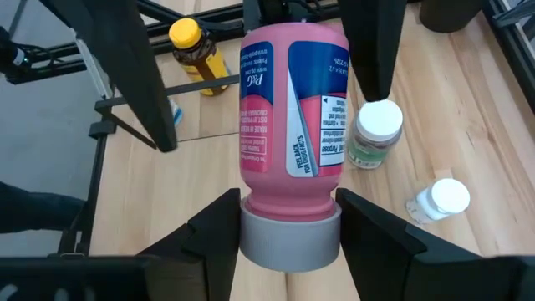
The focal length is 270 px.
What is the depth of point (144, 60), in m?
0.086
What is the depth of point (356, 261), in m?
0.087
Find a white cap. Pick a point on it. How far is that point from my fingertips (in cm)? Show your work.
Where the fingertips would meet: pixel (292, 198), depth ≈ 10.9 cm
White cap: pixel (379, 119), depth ≈ 32.5 cm
Ahead = object depth - fingertip depth = 32.5 - 10.9 = 21.6 cm
Right of the fingertips ≈ 12.6 cm
Down from the fingertips ≈ -5.7 cm
Distance = √(ahead² + right² + down²) = √(21.6² + 12.6² + (-5.7)²) = 25.6 cm
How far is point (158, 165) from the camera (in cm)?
46.9
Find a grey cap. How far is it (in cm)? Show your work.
Location: (290, 247)
Edge pixels: (241, 234), (339, 239)
Apparent size = √((339 - 241)² + (239 - 234)²) = 98 px
True size ≈ 3.3 cm
Depth = focal length × true size / apparent size = 270 × 3.3 / 98 = 9.1 cm
